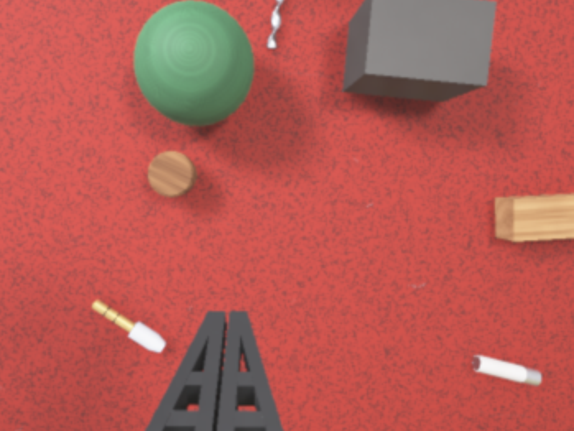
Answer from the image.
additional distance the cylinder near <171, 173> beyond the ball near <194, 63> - 0.045 m.
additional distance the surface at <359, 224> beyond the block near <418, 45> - 0.056 m.
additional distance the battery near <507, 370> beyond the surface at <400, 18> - 0.068 m.
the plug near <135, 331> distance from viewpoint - 0.270 m.
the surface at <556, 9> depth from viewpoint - 0.298 m.
